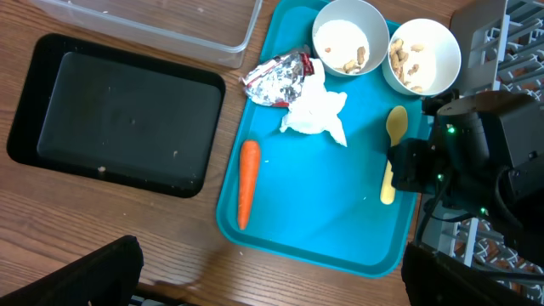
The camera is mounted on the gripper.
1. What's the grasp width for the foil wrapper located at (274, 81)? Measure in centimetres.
6.8 centimetres
